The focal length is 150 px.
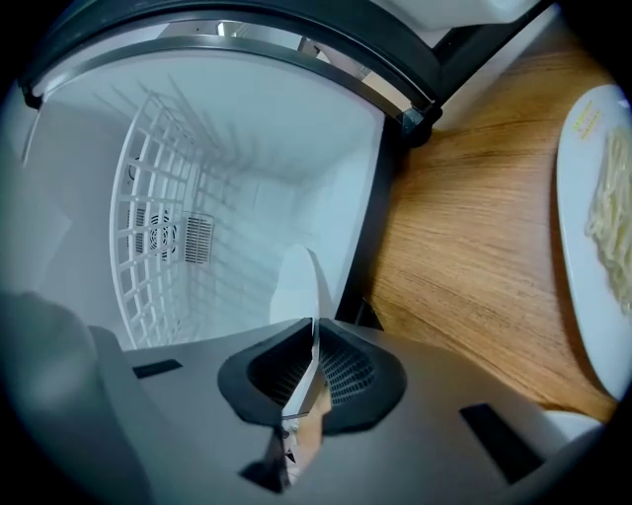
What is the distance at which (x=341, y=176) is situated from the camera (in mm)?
133

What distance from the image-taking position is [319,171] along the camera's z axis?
186 millimetres

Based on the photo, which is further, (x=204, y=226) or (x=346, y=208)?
(x=204, y=226)

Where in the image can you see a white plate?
(294, 285)

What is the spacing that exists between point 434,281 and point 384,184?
0.09 m

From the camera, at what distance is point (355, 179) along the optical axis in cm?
11.6

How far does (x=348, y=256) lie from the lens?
11.8 centimetres

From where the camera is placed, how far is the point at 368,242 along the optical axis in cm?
11.9

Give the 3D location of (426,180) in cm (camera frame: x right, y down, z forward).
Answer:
(9.9, -5.9, 10.9)

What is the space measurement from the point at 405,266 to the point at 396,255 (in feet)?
0.05

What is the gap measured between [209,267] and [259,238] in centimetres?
12.0

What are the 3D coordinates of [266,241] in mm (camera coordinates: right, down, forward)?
(-99, -13, 292)

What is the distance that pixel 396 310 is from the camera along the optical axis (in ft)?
0.39

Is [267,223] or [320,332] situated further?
[267,223]

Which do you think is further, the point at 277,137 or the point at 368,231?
the point at 277,137

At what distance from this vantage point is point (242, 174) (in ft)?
0.82

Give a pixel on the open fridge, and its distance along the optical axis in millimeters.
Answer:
(228, 139), 166 millimeters

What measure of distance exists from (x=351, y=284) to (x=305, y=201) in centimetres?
14.6

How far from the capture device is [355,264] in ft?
0.39
